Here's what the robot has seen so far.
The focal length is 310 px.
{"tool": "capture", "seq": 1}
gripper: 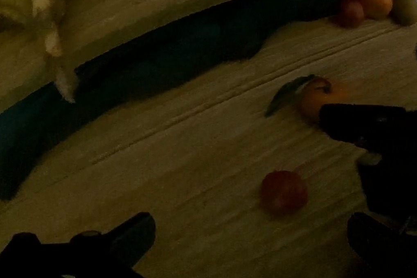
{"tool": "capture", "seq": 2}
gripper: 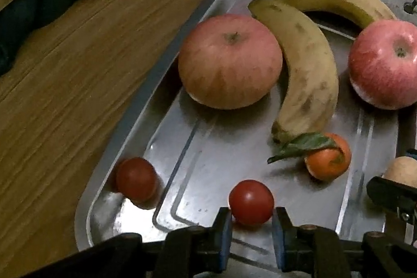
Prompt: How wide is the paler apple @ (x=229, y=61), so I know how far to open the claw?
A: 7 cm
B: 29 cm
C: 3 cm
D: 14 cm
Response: A

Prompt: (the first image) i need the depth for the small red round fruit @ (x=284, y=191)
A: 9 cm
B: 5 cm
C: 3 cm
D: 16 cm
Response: D

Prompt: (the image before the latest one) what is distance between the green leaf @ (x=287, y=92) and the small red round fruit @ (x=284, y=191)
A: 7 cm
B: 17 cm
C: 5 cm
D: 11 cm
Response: A

